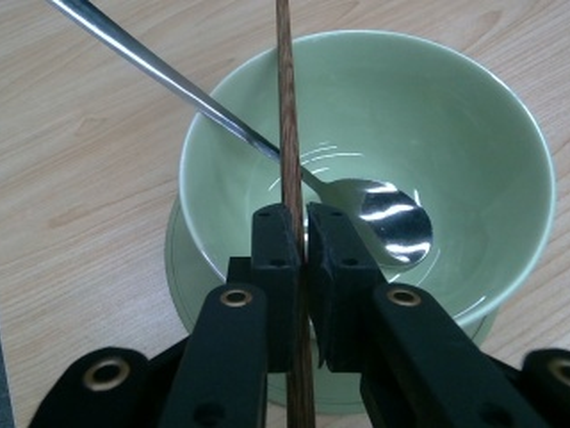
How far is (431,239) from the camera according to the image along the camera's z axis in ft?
0.556

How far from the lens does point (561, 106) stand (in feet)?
0.736

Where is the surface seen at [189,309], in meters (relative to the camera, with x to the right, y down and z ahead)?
(-0.044, 0.044, 0.177)

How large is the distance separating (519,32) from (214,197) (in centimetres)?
22.8

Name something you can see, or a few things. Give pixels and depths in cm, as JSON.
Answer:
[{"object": "spoon", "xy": [378, 214], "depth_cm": 16.1}, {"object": "green bowl", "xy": [504, 134], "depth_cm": 14.2}, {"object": "chopstick", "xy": [289, 125], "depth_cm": 12.3}]

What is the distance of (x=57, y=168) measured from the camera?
0.219 metres

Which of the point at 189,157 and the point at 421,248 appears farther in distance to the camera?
the point at 421,248

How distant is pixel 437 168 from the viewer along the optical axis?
0.174m

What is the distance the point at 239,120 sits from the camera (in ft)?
0.487

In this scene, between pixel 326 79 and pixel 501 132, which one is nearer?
pixel 501 132

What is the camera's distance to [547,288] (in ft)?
0.586

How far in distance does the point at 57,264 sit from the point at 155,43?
16.6cm

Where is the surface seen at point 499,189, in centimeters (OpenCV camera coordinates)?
(7.7, -0.9, 14.4)

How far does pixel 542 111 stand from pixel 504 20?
0.251ft

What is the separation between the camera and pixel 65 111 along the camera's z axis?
0.240 m

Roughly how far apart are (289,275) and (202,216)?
6.3cm

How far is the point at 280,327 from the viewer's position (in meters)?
0.079

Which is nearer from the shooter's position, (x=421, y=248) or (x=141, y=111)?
(x=421, y=248)
